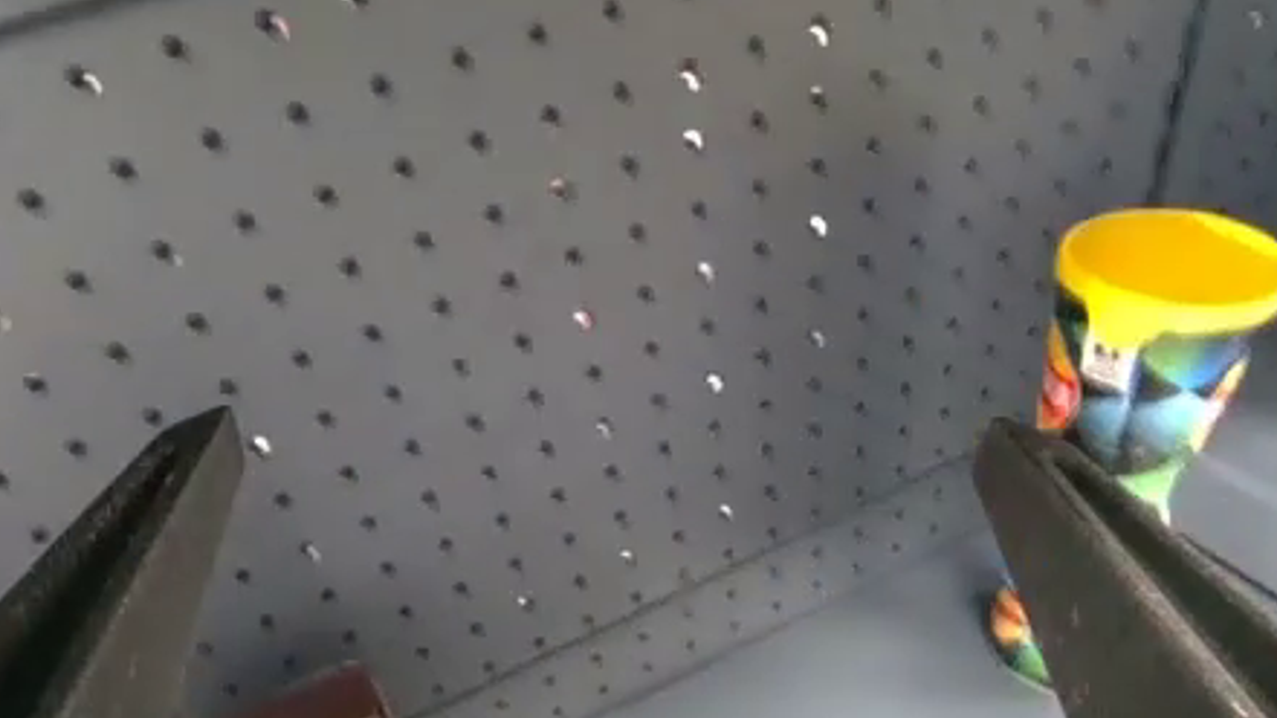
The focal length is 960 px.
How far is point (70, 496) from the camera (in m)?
0.296
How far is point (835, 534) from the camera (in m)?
0.466
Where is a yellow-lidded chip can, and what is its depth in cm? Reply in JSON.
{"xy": [1139, 372], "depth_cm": 32.4}
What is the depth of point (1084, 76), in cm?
37.6
